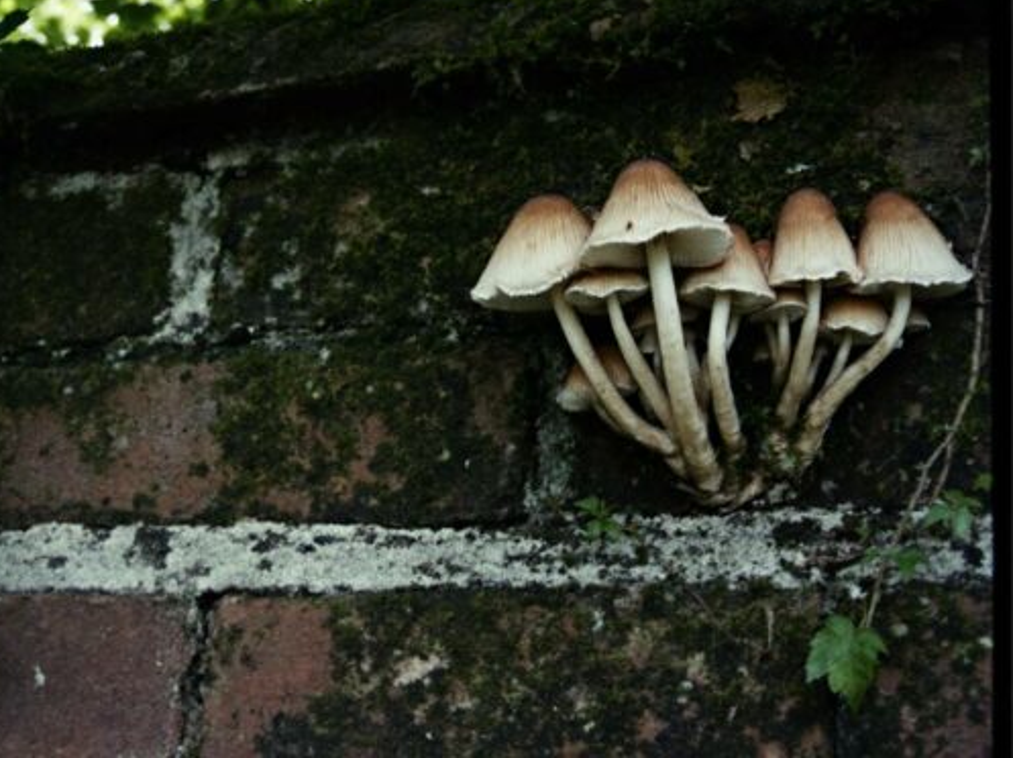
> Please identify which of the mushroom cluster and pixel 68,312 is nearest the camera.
The mushroom cluster
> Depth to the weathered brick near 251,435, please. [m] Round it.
0.85 meters
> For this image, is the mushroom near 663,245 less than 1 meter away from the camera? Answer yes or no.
Yes
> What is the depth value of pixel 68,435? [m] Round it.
0.88 meters
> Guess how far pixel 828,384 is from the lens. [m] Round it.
0.76 meters
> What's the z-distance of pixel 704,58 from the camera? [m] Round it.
0.82 meters
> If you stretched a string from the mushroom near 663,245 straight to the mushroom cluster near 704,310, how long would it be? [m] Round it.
0.03 meters
